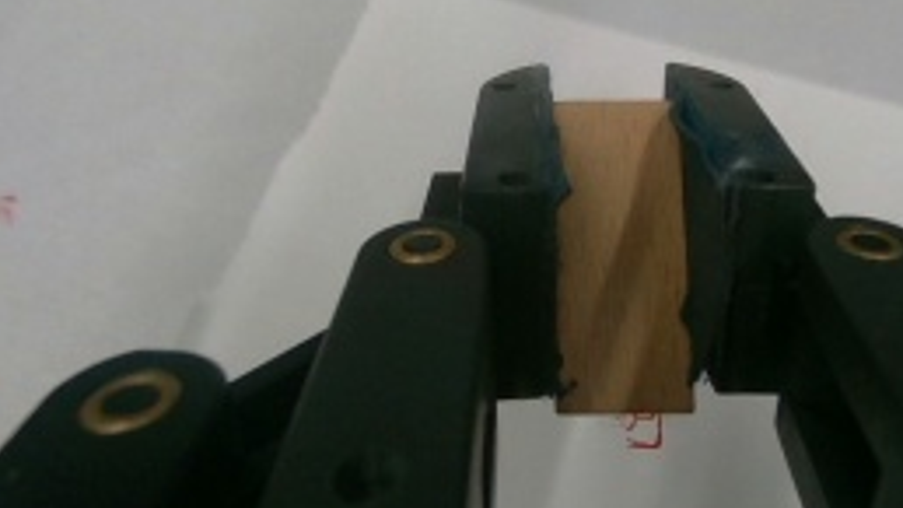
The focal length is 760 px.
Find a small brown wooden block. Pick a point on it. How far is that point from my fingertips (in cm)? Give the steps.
Where the fingertips would meet: at (600, 149), depth ≈ 10.8 cm
Small brown wooden block: at (621, 215), depth ≈ 9.8 cm
Forward = object depth - fingertip depth = 9.8 - 10.8 = -1.0 cm
Right of the fingertips ≈ 0.2 cm
Down from the fingertips ≈ 0.9 cm
Straight-line distance = √(forward² + right² + down²) = √((-1.0)² + 0.2² + 0.9²) = 1.4 cm
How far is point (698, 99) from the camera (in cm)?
9.9
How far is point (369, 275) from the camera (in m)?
0.073
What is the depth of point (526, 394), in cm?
8.6
